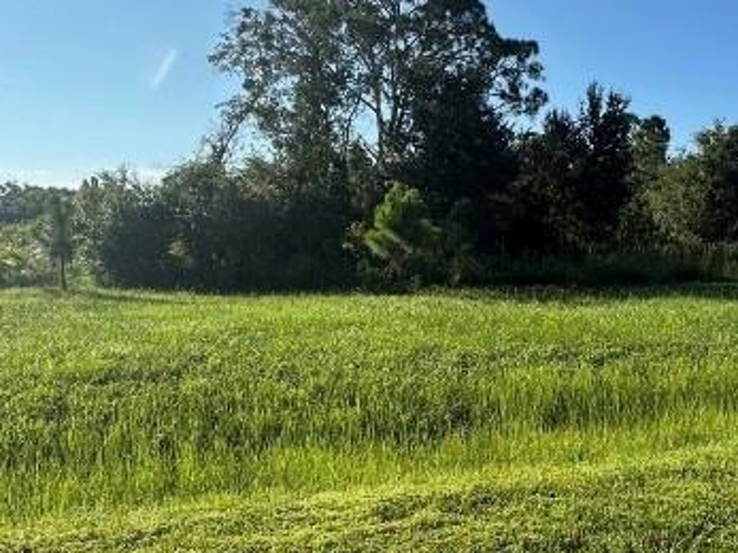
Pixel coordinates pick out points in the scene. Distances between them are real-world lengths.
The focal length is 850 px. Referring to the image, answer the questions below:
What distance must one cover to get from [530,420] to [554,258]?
1609 cm

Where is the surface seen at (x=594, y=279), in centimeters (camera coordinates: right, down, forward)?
(560, 8, 2033)

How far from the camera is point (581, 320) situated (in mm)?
11741

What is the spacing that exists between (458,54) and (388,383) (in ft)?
75.4

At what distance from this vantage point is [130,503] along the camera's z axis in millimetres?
5021

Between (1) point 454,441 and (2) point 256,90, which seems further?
(2) point 256,90

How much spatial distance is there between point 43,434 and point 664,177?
25031 mm

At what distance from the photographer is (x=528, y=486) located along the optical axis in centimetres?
422

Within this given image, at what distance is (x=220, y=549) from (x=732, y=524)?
2.12m

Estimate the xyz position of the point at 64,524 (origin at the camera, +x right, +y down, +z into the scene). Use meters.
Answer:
(-1.36, 1.14, 4.27)

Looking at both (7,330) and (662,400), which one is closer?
(662,400)

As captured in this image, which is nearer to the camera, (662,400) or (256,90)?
(662,400)

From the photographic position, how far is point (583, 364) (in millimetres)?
8255

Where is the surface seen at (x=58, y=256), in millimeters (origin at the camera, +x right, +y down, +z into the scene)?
(-7595, -562, 22886)

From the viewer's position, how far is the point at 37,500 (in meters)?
5.15

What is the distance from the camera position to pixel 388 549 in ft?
11.4

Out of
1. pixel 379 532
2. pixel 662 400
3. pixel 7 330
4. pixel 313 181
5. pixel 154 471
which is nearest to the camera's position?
pixel 379 532

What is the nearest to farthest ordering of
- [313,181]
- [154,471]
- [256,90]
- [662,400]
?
1. [154,471]
2. [662,400]
3. [313,181]
4. [256,90]

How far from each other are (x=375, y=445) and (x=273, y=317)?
641 centimetres

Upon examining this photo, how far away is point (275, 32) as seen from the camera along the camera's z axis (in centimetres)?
2960

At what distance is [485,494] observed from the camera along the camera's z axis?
4095mm

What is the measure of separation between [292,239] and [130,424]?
16.2m

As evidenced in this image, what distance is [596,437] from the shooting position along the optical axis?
19.7 feet
